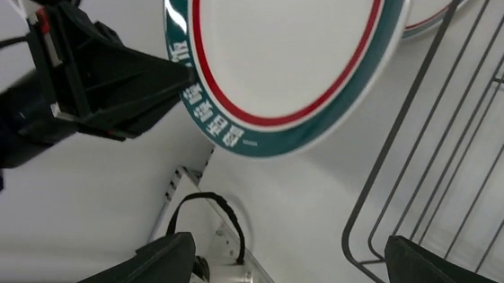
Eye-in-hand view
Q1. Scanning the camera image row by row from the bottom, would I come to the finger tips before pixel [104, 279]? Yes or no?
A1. No.

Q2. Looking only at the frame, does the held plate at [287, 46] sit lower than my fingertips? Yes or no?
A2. No.

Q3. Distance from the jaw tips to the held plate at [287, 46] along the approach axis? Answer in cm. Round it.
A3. Looks like 12cm.

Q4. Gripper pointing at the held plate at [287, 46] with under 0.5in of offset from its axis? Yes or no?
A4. No.

